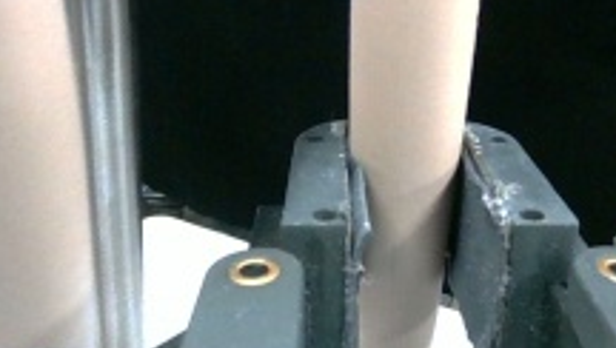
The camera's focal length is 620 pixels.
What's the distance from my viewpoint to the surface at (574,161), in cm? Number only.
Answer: 114.7
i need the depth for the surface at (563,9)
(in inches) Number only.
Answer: 41.1
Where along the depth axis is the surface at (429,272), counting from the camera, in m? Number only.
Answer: 0.100
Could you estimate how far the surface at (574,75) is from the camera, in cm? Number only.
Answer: 108.3
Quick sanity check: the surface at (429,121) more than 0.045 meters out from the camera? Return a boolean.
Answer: True
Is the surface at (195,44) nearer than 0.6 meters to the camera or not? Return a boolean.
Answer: False
